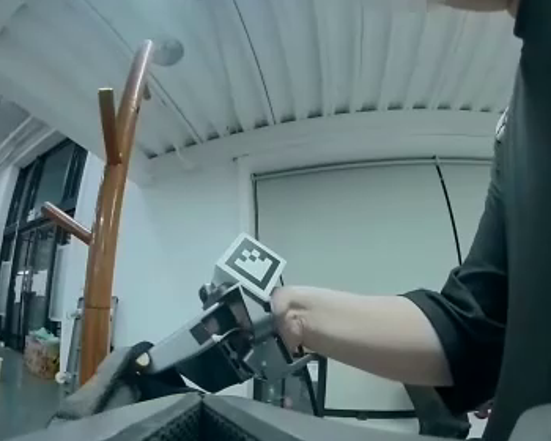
Where in the image do you see the coat rack, and how far from the camera (in feet)?
=> <107, 244>, 0.7 feet
hey which is further back, the spot at <227, 306> or the spot at <122, 276>
Reply in plain English.
=> I'd go with the spot at <122, 276>.
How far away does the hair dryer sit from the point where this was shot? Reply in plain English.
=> I don't see the hair dryer anywhere in the frame.
